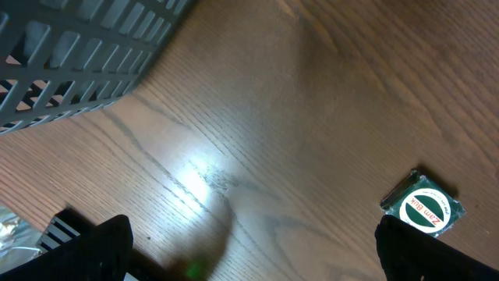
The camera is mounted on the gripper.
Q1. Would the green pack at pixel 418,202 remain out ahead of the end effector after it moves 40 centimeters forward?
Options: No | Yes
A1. No

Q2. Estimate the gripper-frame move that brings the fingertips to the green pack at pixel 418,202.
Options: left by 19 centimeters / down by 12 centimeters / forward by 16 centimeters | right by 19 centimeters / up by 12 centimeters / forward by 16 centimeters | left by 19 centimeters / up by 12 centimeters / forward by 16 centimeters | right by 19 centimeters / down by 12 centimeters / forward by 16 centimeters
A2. right by 19 centimeters / down by 12 centimeters / forward by 16 centimeters

